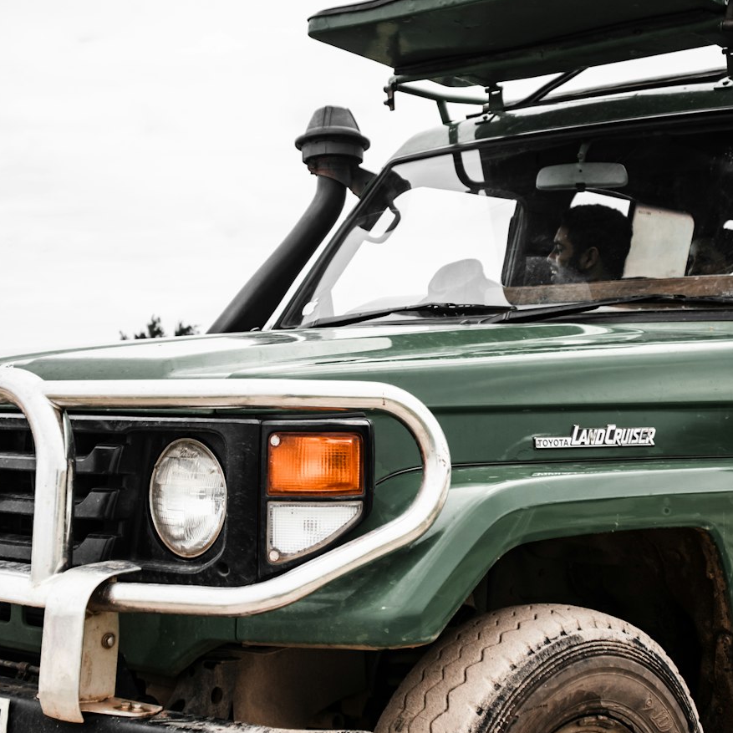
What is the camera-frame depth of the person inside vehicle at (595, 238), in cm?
355.9
